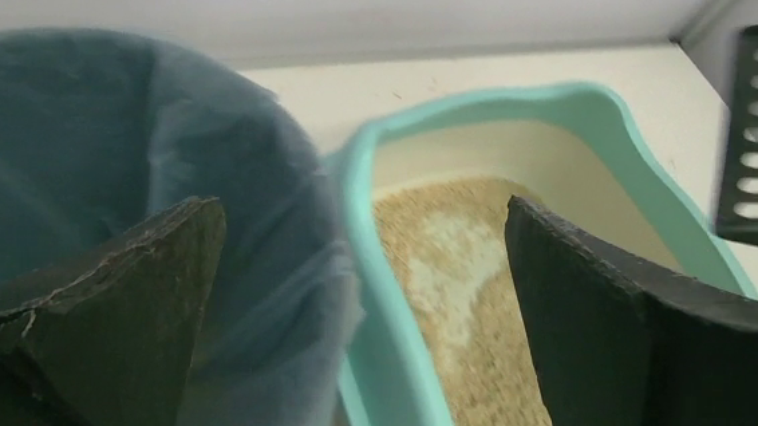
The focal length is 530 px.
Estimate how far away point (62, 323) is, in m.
0.07
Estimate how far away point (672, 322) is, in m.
0.07
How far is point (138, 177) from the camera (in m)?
0.31
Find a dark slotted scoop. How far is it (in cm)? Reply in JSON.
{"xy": [753, 192], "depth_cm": 22.3}
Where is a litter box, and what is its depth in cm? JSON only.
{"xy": [565, 139], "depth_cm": 52.5}
